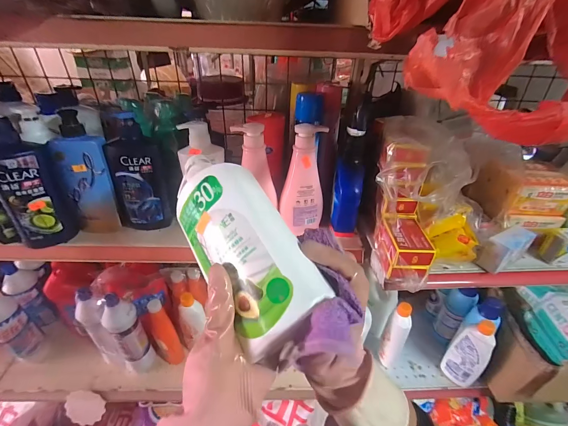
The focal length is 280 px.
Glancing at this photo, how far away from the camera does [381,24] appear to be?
0.256 meters

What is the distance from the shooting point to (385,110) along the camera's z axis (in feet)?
2.191

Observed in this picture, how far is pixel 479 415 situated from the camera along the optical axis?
0.834 m

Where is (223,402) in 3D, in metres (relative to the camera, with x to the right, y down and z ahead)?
(-0.045, 0.142, 0.212)

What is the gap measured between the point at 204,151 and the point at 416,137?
0.363m

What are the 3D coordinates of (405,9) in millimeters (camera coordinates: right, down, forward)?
(105, -176, 244)

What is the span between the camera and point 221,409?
21.1cm

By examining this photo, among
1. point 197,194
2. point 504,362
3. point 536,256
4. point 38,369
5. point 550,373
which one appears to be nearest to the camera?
point 197,194

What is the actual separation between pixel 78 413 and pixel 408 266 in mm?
897

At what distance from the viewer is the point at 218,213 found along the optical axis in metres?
0.255

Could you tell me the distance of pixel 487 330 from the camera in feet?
2.149

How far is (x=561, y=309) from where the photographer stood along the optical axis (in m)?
0.601

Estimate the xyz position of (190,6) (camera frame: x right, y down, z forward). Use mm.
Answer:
(-128, -282, 386)

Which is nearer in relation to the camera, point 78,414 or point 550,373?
point 550,373

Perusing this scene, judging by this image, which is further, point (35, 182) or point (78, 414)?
point (78, 414)

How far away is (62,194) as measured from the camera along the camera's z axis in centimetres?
50.1

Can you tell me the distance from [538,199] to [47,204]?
0.882 meters

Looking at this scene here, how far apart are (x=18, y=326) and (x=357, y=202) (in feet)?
2.891

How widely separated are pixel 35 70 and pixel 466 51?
801mm

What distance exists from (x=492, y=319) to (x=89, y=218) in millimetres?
910

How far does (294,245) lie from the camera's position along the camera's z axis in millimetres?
244

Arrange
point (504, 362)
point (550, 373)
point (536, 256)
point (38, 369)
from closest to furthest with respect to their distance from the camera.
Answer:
point (536, 256), point (550, 373), point (504, 362), point (38, 369)

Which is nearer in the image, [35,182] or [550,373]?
[35,182]
